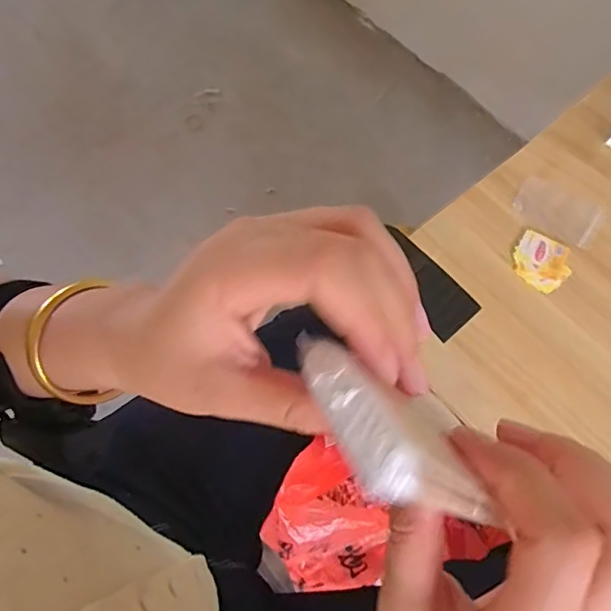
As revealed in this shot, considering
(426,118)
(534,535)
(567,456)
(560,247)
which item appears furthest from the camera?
(426,118)

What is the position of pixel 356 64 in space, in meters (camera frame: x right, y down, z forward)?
(0.128, -0.599, 1.350)

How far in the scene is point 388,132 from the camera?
1.340 metres

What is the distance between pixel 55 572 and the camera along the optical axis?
23.0 cm

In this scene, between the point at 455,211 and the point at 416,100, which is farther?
the point at 416,100

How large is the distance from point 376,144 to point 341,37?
0.922 feet

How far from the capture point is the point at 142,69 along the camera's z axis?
1397 millimetres

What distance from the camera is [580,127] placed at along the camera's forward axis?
2.254 feet

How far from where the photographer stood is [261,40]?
1389 mm

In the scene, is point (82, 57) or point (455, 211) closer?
point (455, 211)

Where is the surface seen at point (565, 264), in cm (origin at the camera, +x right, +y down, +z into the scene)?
(29.6, -4.6, 61.8)

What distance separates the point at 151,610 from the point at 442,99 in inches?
49.98

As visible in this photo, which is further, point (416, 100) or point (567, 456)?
point (416, 100)

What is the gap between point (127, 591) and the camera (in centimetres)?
25.9

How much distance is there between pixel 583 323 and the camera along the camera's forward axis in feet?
1.968

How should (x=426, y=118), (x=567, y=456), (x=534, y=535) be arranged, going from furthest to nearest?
(x=426, y=118)
(x=567, y=456)
(x=534, y=535)

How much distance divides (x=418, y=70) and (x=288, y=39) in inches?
13.59

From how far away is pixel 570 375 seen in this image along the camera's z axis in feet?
1.904

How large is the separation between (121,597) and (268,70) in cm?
136.2

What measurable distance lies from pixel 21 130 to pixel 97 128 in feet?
0.643

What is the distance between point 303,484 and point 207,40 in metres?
1.158

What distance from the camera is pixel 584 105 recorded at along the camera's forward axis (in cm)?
70.0

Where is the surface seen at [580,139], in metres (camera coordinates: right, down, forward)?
(0.345, -0.208, 0.680)
